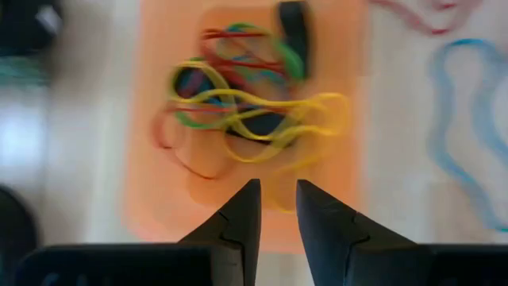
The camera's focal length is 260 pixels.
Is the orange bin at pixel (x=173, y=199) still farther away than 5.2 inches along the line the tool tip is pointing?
No
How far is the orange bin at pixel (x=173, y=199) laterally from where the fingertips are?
The lateral move that lines the hand up with the orange bin at pixel (x=173, y=199) is 76 millimeters to the left.
